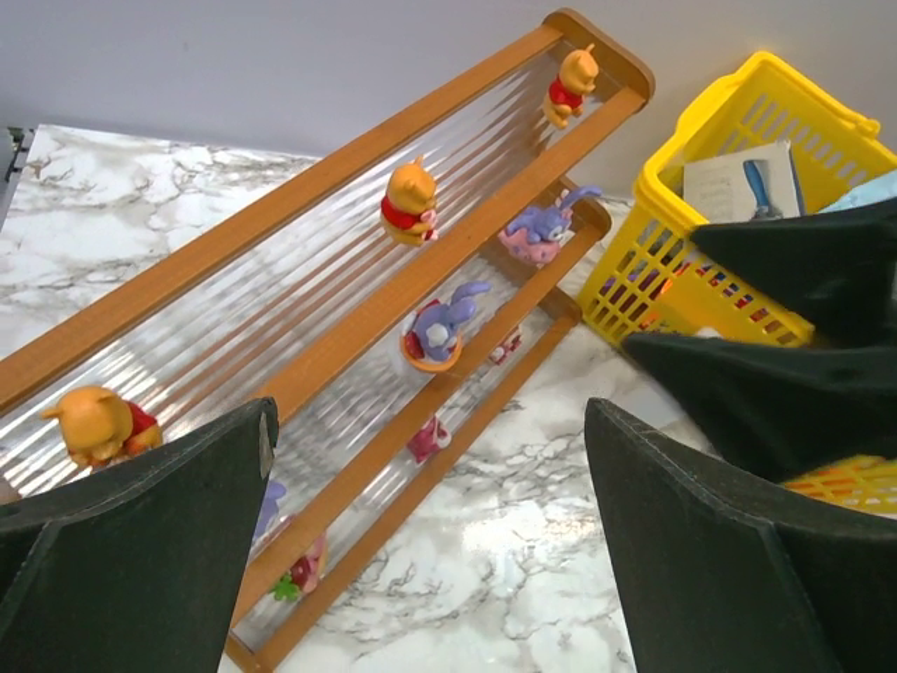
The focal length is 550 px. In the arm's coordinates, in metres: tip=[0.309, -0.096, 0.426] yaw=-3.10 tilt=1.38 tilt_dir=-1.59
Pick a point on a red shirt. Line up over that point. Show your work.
Red shirt: at (558, 94)
Where the gripper would land: (327, 568)
Gap right in the picture ≈ 0.109 m
Gap up in the picture ≈ 0.279 m
Picture right, in the arm's axes = (cos(yaw), sin(yaw)) = (cos(-3.10), sin(-3.10)) = (-0.999, -0.042)
Picture up, in the arm's axes = (-sin(yaw), cos(yaw)) = (0.042, -0.999)
Move = gap right × picture right + gap up × picture up = 0.109 × (-0.999, -0.042) + 0.279 × (0.042, -0.999) = (-0.097, -0.283) m
Goal = tip + move = (0.309, -0.096) + (-0.097, -0.283) = (0.212, -0.379) m
Length of the move = √((-0.097)² + (-0.283)²) = 0.299 m
Lined up already (within 0.02 m)? 0.299 ≥ 0.02, so no
